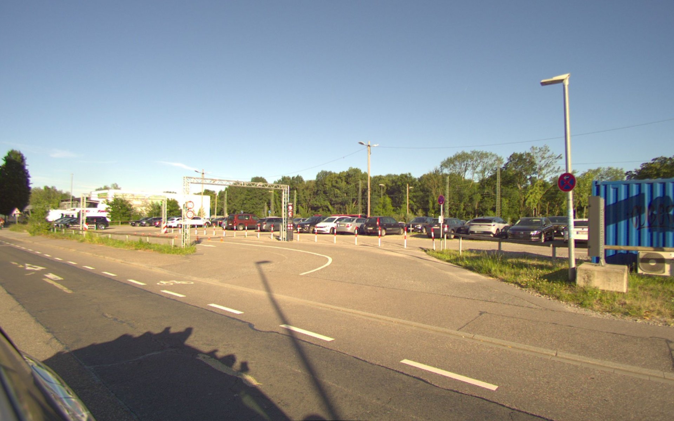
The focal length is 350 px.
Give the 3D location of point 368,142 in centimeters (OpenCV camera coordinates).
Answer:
(343, -604, 3284)

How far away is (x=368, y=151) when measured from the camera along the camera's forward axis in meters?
32.8

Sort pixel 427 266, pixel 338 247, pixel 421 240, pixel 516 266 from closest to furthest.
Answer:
pixel 516 266 → pixel 427 266 → pixel 338 247 → pixel 421 240

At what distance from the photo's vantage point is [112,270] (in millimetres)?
11566

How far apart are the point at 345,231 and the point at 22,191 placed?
250ft

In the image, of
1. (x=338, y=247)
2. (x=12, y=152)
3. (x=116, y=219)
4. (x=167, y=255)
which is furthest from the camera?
(x=12, y=152)

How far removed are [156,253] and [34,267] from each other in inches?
196

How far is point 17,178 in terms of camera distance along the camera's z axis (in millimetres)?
69759

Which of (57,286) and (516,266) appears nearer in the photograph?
(57,286)

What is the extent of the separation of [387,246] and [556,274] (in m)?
11.4

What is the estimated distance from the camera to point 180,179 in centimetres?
1712

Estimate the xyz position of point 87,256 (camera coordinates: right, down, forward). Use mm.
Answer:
(-11589, 2159, 16595)

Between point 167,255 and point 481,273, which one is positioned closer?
point 481,273

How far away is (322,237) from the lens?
2802 cm

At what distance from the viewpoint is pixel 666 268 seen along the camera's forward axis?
26.0 feet

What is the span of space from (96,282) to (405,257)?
34.0 feet

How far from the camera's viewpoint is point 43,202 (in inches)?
1359

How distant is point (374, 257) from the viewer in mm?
13919

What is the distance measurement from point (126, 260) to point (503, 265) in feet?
46.2

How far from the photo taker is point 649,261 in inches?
322

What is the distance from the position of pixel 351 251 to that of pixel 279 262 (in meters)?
4.24

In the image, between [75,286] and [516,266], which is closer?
[75,286]

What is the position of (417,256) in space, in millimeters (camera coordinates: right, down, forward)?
(3503, 1911, 14391)
